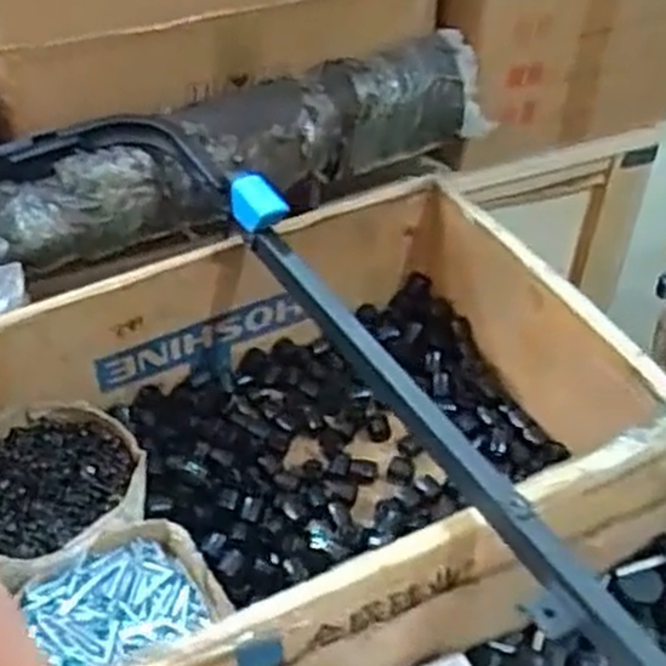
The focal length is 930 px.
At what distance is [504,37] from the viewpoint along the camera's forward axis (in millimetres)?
1140

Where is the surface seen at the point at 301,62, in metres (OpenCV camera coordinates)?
(-0.037, -0.319, 1.079)

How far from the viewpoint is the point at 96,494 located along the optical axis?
0.773m

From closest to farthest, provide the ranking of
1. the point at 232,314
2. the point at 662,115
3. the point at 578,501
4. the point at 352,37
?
the point at 578,501 < the point at 232,314 < the point at 352,37 < the point at 662,115

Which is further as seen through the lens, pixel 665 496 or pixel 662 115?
pixel 662 115

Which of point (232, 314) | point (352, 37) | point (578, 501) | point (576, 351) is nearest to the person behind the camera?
point (578, 501)

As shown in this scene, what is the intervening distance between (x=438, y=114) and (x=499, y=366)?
1.132 ft

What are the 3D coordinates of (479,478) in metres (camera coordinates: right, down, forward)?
(0.092, 0.092, 0.620)

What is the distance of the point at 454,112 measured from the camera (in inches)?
43.29

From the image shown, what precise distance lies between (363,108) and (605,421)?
0.433 metres

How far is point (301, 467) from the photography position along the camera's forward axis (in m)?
0.872

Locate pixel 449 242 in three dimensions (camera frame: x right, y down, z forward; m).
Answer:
(0.106, -0.085, 0.873)

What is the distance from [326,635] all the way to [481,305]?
37.0 cm

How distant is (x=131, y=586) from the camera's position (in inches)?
28.19

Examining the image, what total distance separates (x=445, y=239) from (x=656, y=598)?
34.0cm

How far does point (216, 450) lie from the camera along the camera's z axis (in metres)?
0.856

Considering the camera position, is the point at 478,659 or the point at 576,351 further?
the point at 576,351

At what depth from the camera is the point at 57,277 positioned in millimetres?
946

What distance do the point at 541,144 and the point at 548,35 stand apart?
0.163 m

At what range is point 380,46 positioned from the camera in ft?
3.516

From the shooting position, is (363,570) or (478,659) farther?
(478,659)

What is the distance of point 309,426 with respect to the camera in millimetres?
899

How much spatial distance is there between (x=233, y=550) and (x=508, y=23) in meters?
0.716
